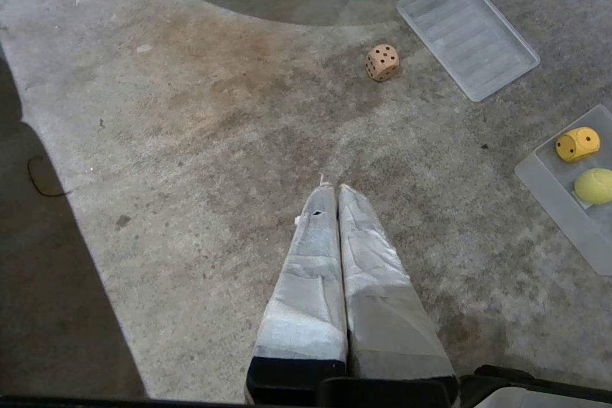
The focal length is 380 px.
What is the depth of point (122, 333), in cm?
61.1
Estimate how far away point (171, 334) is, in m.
0.616
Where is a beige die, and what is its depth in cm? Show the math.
Position in the image: (381, 62)
Edge pixels: (382, 44), (382, 80)
Span in the image = 80 - 44 = 36 px
Actual span ≈ 6.6 cm
Distance = focal length * actual span / span in the image = 380 * 6.6 / 36 = 69.7 cm
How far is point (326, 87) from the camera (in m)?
0.745
